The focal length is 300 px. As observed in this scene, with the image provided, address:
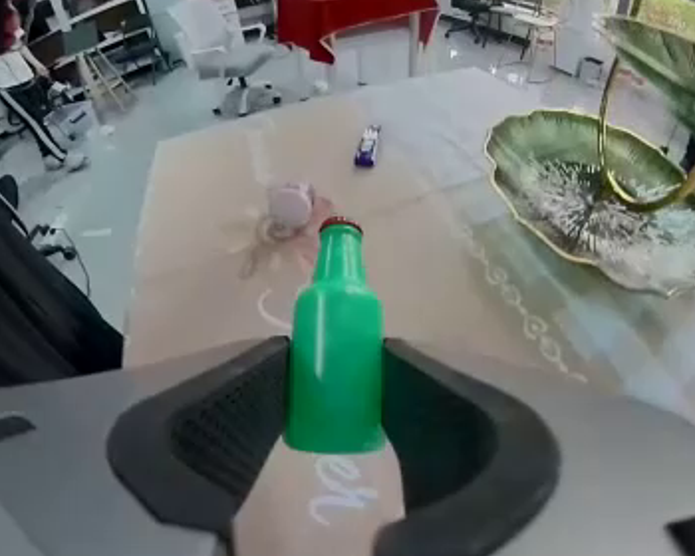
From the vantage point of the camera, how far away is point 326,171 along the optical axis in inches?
12.69

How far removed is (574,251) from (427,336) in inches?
5.52

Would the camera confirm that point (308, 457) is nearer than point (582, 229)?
Yes

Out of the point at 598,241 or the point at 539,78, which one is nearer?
the point at 598,241

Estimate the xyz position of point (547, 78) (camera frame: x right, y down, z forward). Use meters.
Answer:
(1.804, -1.635, 1.964)

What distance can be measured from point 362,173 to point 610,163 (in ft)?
0.904

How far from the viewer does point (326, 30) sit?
3.328 feet

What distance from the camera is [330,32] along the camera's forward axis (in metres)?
1.027

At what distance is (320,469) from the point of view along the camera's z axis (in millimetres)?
180

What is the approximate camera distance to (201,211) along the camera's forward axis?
0.302 m

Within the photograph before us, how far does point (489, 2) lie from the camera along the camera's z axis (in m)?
2.144

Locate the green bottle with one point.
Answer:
[332, 352]

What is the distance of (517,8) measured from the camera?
6.689 ft

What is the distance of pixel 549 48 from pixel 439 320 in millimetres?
3360

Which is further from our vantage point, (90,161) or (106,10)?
(106,10)

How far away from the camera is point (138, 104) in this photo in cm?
226.9

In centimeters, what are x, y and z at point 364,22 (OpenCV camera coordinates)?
(8.7, -114.3, 104.2)

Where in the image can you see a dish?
[662,267]

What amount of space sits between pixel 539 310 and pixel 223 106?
2452 mm
